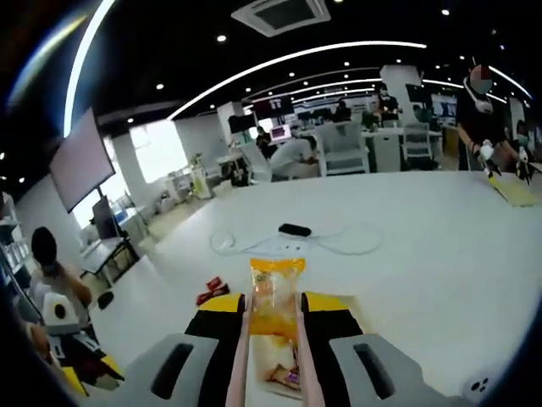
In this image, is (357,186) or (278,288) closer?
(278,288)

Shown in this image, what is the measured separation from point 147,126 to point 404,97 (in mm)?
6822

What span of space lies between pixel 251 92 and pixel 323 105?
8.173 ft

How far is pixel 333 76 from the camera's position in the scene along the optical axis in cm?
437.6

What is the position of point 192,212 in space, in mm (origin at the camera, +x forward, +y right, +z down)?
(3525, -1714, 46)

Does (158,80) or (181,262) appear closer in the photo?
(181,262)

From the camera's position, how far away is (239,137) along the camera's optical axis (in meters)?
3.960

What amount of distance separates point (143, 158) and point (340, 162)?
4.933 metres

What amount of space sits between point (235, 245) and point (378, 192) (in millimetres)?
594

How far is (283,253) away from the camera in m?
0.493

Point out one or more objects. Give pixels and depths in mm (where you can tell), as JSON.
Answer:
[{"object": "shallow cream tray", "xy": [265, 360], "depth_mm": 230}, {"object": "yellow-orange snack packet", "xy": [273, 294], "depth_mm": 121}, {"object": "white cable", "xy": [329, 249]}]

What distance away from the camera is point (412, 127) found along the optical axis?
184.1 cm

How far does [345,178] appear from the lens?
88.2 cm

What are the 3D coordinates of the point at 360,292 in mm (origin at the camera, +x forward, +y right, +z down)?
(308, 176, 166)

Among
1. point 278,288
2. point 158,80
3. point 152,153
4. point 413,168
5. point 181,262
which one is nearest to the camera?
point 278,288

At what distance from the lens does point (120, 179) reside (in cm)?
334.4

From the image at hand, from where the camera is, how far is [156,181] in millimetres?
4268

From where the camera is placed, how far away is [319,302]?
0.288 feet
